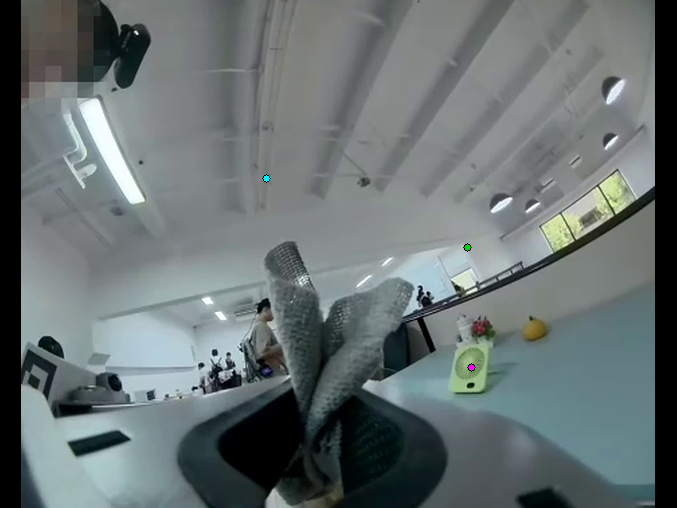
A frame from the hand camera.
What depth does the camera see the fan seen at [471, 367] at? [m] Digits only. 0.52
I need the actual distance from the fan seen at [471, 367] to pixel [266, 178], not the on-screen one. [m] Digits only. 2.82
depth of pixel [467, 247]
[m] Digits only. 4.64
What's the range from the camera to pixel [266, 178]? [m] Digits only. 2.55
